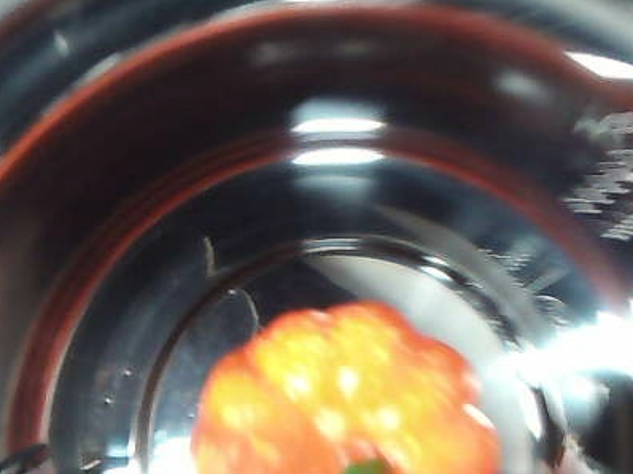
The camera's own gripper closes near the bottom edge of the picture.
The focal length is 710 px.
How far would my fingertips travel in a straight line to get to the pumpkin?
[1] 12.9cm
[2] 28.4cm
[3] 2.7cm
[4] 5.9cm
[3]
